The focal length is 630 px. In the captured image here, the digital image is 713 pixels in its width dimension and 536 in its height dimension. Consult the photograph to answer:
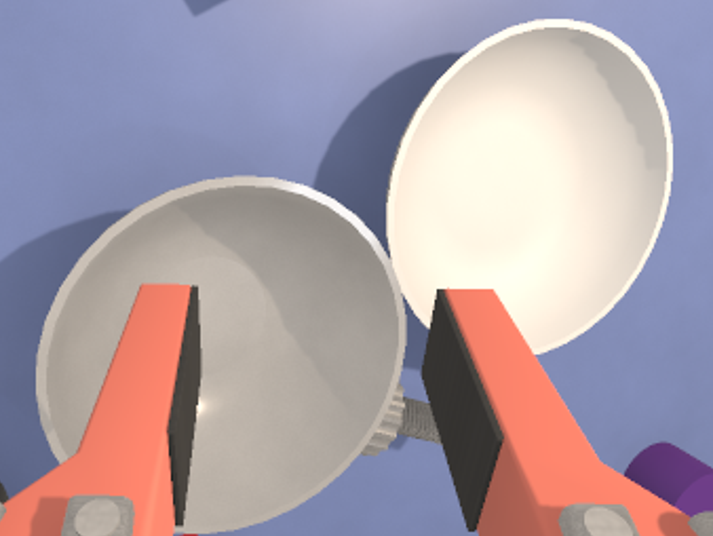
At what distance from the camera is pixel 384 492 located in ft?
1.035

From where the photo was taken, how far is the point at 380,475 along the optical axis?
0.311 m

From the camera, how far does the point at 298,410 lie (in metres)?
0.254

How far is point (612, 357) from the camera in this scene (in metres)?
0.358

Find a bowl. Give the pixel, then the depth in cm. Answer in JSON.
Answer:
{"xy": [262, 338], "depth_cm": 25.7}

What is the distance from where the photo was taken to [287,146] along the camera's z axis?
9.51 inches

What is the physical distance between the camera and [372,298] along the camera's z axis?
23.7cm

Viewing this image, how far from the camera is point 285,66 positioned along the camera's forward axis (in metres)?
0.232

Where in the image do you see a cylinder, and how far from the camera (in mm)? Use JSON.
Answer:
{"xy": [682, 480], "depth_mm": 368}

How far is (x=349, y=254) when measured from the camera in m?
0.231
